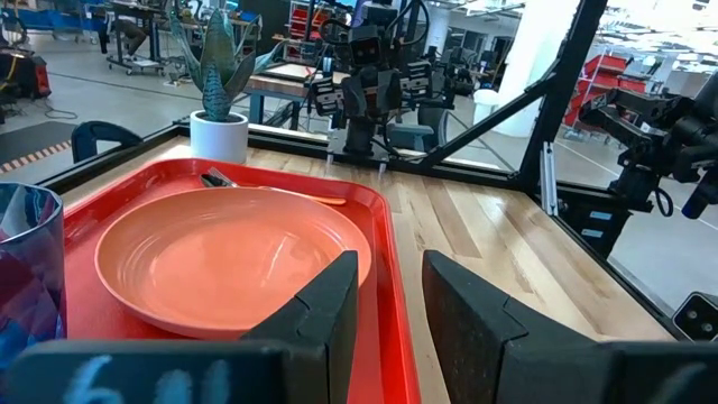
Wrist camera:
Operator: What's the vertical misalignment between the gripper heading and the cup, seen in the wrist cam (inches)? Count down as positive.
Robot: 2.9
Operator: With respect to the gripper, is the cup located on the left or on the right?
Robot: left
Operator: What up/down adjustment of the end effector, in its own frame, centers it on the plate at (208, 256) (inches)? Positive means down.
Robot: 4.9
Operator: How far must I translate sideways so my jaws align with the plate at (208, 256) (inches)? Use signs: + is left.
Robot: 6.8
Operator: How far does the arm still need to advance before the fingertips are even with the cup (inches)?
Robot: 3.0
